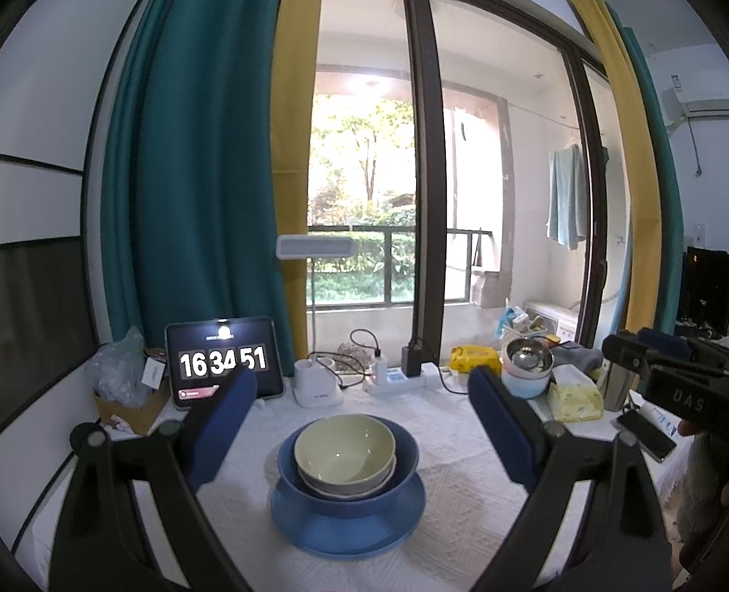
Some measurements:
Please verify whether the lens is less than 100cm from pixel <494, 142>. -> No.
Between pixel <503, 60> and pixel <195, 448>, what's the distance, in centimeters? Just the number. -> 298.3
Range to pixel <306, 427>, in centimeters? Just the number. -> 35.4
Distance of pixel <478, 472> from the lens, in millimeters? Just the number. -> 374
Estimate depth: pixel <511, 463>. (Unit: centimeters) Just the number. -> 7.1
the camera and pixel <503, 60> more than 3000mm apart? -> No.
